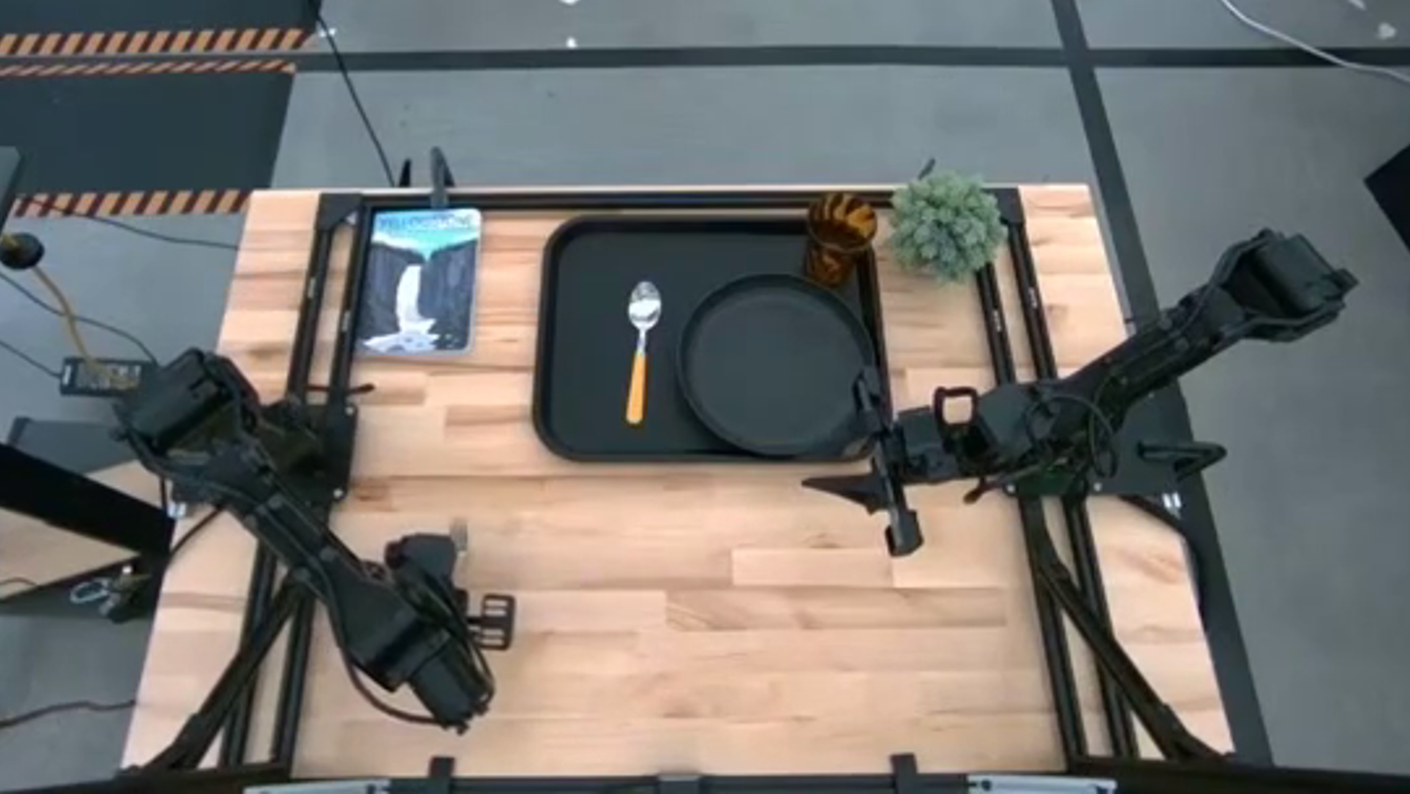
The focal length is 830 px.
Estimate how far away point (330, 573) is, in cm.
67.6
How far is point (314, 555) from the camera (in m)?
0.67
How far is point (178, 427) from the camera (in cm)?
66.0
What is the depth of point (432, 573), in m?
0.85
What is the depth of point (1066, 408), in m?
0.80
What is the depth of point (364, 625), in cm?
68.7
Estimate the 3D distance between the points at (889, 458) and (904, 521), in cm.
6.5
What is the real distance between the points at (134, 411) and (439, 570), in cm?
33.3
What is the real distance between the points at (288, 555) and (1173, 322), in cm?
78.1
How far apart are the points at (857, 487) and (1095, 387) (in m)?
0.24
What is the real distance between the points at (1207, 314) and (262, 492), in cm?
80.2
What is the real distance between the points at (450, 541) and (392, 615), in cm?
17.7
